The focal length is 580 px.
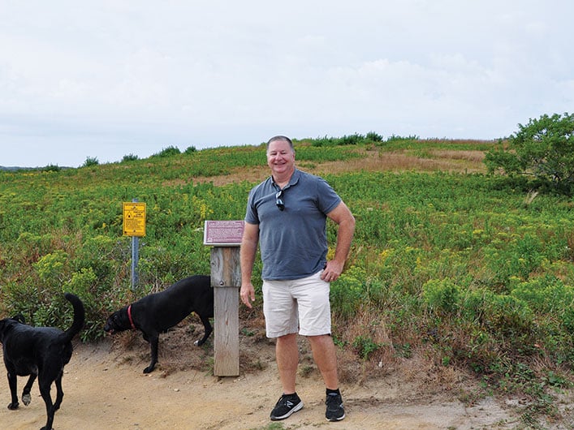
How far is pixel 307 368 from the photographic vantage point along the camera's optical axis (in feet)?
18.9

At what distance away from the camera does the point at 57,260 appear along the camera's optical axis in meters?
7.57

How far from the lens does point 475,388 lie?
500cm

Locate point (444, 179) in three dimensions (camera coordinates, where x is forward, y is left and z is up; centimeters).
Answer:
(1978, -529, 119)

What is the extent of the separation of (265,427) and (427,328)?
1.96 meters

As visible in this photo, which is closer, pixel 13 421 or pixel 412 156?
pixel 13 421

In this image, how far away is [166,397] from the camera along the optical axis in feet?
18.7

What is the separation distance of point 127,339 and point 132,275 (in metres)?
0.89

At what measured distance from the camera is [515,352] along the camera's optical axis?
5368mm

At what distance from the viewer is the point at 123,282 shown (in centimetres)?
750

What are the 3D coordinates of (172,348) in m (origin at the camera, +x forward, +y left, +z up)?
(6.67, 1.31, -1.53)

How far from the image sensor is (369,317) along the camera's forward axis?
6.10 m

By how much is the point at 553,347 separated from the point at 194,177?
18773mm

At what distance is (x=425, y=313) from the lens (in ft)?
19.3

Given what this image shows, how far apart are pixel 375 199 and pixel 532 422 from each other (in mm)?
11277

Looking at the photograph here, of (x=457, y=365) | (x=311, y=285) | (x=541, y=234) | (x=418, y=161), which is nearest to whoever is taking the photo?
(x=311, y=285)

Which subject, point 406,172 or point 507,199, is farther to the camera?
point 406,172

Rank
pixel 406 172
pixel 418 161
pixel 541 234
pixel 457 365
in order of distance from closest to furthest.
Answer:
pixel 457 365, pixel 541 234, pixel 406 172, pixel 418 161

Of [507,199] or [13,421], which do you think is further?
[507,199]

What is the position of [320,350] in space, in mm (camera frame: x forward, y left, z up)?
(4551, -258, -1057)

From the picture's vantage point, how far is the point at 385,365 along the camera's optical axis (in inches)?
216

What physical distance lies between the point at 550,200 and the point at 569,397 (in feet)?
40.9

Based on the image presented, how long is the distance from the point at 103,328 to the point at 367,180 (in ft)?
44.5
